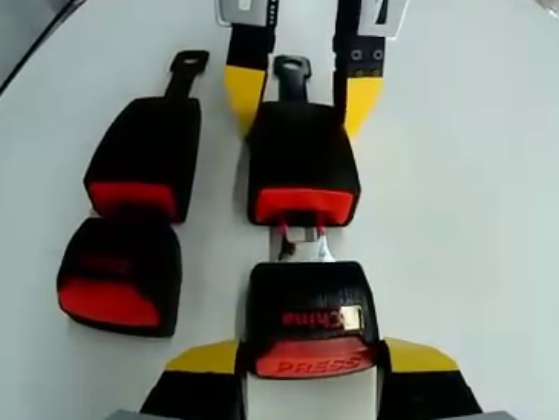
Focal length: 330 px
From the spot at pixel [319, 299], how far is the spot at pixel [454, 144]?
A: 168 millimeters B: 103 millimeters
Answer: A
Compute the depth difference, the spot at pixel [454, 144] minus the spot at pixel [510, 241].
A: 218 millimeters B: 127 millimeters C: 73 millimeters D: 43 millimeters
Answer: D
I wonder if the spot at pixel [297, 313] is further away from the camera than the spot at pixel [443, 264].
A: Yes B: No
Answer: B
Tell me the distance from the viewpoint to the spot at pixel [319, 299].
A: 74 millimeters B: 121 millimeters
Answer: B
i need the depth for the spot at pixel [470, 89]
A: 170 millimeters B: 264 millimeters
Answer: B
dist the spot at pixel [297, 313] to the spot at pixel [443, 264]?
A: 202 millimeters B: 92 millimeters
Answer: B
